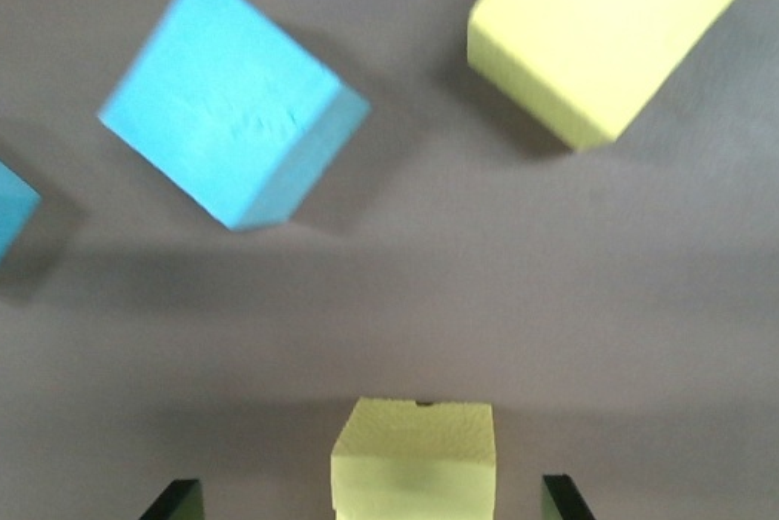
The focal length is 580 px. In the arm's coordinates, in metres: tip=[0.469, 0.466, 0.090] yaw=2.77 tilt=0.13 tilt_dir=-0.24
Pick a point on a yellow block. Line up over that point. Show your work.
Yellow block: at (416, 501)
Going straight down, the gripper lands at: (412, 380)
Offset right in the image ≈ 0.008 m
Offset up in the image ≈ -0.024 m
Image right, in the arm's axes = (cos(yaw), sin(yaw)) = (cos(2.77), sin(2.77)) = (-0.932, 0.363)
Image up, in the arm's axes = (-sin(yaw), cos(yaw)) = (-0.363, -0.932)
Move = offset right * image right + offset up * image up = 0.008 * (-0.932, 0.363) + (-0.024) * (-0.363, -0.932) = (0.001, 0.025) m
Goal = tip + move = (0.469, 0.466) + (0.001, 0.025) = (0.470, 0.491) m
Length of the move = sqrt(0.001^2 + 0.025^2) = 0.025 m
Lined up before moving (within 0.02 m)? 0.025 >= 0.02, so no
